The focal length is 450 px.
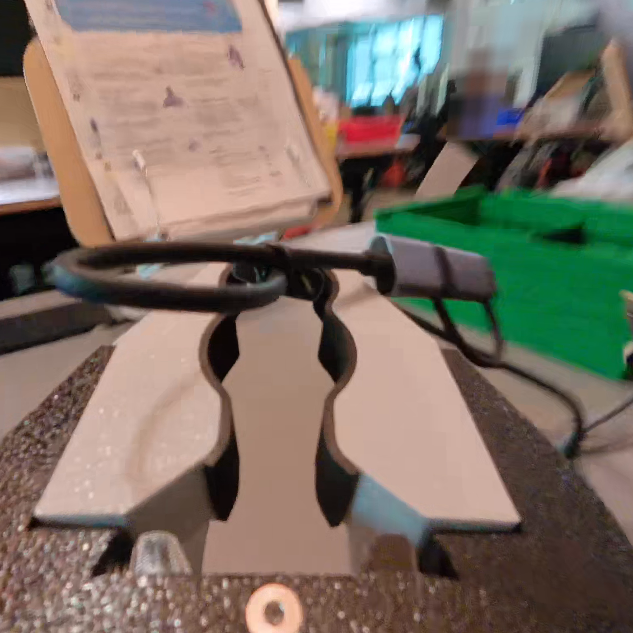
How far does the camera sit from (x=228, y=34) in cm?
53.2

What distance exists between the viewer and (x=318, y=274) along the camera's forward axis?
11.7 cm

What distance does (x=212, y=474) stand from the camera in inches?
2.76

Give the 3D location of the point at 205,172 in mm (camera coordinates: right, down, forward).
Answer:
(-126, -160, 483)

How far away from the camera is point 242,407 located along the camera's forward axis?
0.35 metres

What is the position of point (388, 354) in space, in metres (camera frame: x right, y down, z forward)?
(0.014, 0.007, 0.096)

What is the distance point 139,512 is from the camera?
0.06 meters

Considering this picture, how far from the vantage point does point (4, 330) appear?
48.3 centimetres

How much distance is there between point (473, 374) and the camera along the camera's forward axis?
9.3 centimetres

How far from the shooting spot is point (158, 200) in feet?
1.46

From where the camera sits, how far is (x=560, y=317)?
1.328ft

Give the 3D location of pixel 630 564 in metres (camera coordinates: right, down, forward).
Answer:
(0.040, 0.032, 0.063)
